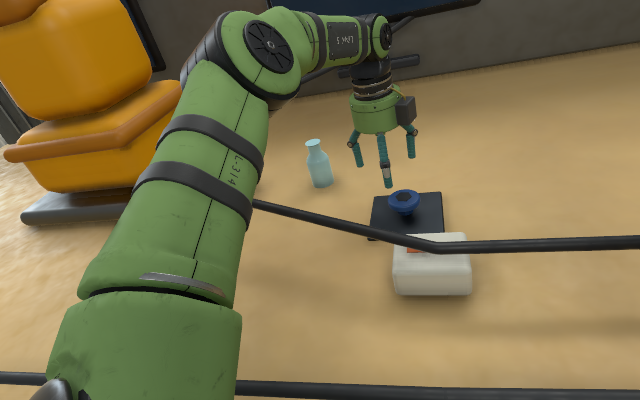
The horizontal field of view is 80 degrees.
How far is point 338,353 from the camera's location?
0.478 metres

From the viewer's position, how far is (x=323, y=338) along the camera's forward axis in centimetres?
50.2

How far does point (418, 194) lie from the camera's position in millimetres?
643

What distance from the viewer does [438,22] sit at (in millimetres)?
1115

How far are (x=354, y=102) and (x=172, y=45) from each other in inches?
39.10

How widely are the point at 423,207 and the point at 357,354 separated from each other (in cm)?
29.4

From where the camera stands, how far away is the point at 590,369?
0.394 metres

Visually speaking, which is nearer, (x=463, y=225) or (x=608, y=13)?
(x=463, y=225)

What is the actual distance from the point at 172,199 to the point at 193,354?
0.302 ft

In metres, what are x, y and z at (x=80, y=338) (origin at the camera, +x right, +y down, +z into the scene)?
(-0.113, 0.065, 0.180)

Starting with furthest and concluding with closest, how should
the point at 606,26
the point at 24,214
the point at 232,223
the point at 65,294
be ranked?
the point at 606,26 > the point at 24,214 > the point at 65,294 > the point at 232,223

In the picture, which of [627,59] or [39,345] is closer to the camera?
[39,345]

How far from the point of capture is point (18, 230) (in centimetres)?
99.3

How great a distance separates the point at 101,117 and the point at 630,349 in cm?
99.0

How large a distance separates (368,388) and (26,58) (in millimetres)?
909

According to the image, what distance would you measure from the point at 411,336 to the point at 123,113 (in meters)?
0.770

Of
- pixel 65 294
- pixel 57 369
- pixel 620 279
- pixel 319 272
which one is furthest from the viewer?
pixel 65 294

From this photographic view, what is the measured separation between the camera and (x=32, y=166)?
0.917 meters

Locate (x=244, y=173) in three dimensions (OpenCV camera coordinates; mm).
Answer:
(-54, -19, 275)

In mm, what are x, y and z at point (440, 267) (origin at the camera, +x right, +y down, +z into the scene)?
(154, 86, 489)

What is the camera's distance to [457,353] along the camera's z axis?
0.442 m

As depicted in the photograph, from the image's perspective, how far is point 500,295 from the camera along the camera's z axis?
0.492m

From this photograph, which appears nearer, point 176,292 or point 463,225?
point 176,292
